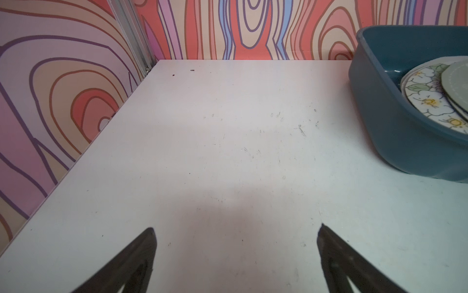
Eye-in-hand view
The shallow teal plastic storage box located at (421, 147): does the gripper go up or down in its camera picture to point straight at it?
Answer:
up
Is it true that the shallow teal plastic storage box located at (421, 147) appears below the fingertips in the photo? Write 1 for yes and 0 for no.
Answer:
0
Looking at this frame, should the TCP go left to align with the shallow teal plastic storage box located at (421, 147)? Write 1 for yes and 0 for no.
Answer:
0
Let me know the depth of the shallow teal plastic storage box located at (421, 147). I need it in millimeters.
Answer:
151
